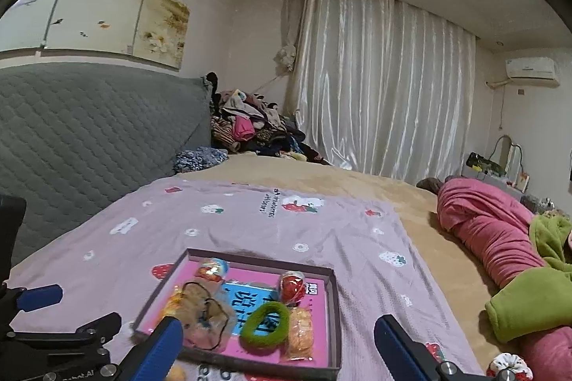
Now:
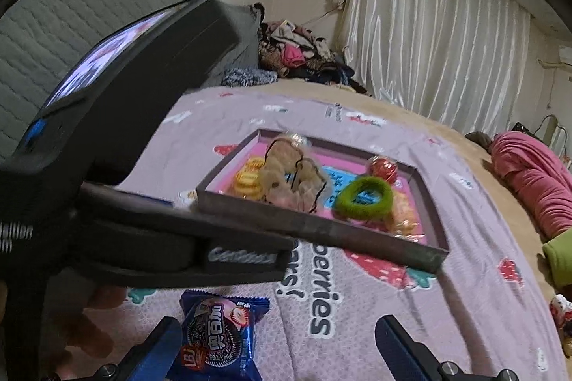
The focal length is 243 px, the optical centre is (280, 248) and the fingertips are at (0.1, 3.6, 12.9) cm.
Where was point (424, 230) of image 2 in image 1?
[327, 343]
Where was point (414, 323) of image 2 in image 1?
out of view
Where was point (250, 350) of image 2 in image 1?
out of view
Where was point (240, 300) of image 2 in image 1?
out of view
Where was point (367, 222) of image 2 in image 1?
[265, 349]
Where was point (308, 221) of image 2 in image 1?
[212, 356]
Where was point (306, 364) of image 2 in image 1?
out of view
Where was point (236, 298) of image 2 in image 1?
out of view
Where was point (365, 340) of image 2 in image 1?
out of view
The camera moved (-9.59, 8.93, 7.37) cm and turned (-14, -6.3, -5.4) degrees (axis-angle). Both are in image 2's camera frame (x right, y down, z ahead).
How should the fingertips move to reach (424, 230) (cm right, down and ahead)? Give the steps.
In image 1: (327, 343)
Lens distortion: too large to triangulate
Depth by eye ≈ 29.6 cm
Right of the camera ≈ 20.1 cm
Down from the camera ≈ -2.6 cm
From the fingertips = (right, down, depth) - fingertips = (20.1, -2.6, 29.6) - (0.1, 3.6, 12.9) = (20.0, -6.2, 16.7) cm
Between the fingers? no
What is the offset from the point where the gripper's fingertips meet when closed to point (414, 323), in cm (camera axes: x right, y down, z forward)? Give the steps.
In image 1: out of view, so can't triangulate
Depth by eye ≈ 18.9 cm
Right of the camera ≈ 12.1 cm
Down from the camera ≈ 6.7 cm
From the fingertips = (right, down, depth) - fingertips = (12.1, 6.7, 18.9) - (0.1, 3.6, 12.9) = (12.0, 3.1, 6.0) cm
Between the fingers? no
